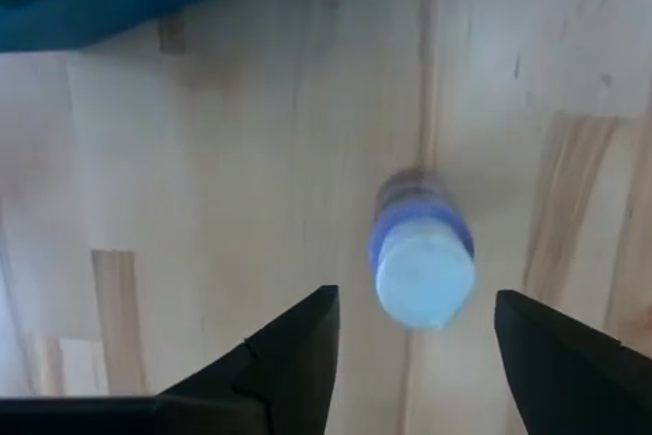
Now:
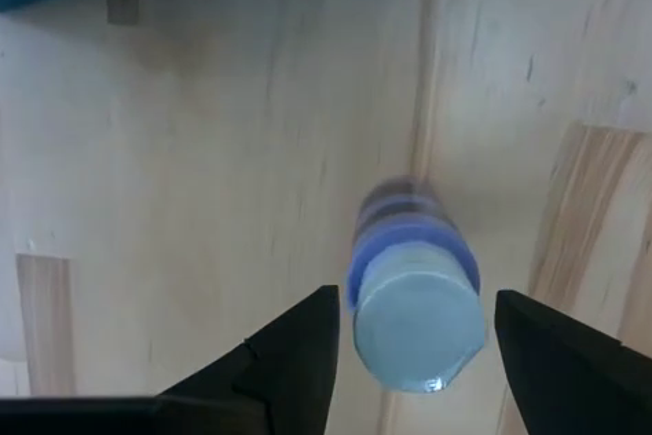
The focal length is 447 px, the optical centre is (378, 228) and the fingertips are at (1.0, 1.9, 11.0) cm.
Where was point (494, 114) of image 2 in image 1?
[488, 109]
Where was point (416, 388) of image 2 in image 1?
[428, 325]
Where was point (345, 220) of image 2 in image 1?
[365, 208]
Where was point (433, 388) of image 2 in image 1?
[439, 326]
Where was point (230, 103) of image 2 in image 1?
[262, 114]
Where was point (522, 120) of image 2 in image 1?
[512, 112]
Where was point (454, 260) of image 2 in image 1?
[453, 232]
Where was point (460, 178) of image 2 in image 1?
[461, 164]
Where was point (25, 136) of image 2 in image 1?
[95, 152]
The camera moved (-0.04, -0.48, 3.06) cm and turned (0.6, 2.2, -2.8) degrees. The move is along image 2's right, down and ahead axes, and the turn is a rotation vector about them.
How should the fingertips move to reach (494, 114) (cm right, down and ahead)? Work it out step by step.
Same point in image 1: (488, 109)
Lens distortion: small
Without the rotation = (488, 109) rotated by (-0.6, -2.2, 2.8) degrees = (475, 120)
Disparity in x = 475 - 494 = -19 px
Pixels from centre = 475 - 378 = 97 px
Depth = (focal length * move right - pixels from centre * move ahead) / disparity = (447 * (-0.04) - 97 * 3.06) / (-19) = (-17.88 - 296.82) / (-19) = -314.7 / (-19) = 16.6 cm
Right of the camera = (x - centre x) * depth / focal length = (494 - 378) * 16.6 / 447 = 4.3 cm
Down from the camera = (y - centre y) * depth / focal length = (114 - 228) * 16.6 / 447 = -4.2 cm
Offset = (right, down, depth) - fingertips = (4.3, -4.2, 16.6) - (1.0, 1.9, 11.0) = (3.3, -6.1, 5.6) cm
Between the fingers? no
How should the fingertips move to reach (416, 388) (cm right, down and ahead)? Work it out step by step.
Same point in image 1: (428, 325)
Lens distortion: small
Without the rotation = (428, 325) rotated by (-0.6, -2.2, 2.8) degrees = (406, 331)
Disparity in y = 331 - 388 = -57 px
Pixels from centre = 331 - 228 = 103 px
Depth = (focal length * move down - pixels from centre * move ahead) / disparity = (447 * (-0.48) - 103 * 3.06) / (-57) = (-214.56 - 315.18) / (-57) = -529.74 / (-57) = 9.3 cm
Right of the camera = (x - centre x) * depth / focal length = (416 - 378) * 9.3 / 447 = 0.8 cm
Down from the camera = (y - centre y) * depth / focal length = (388 - 228) * 9.3 / 447 = 3.3 cm
Offset = (right, down, depth) - fingertips = (0.8, 3.3, 9.3) - (1.0, 1.9, 11.0) = (-0.2, 1.4, -1.7) cm
Between the fingers? yes
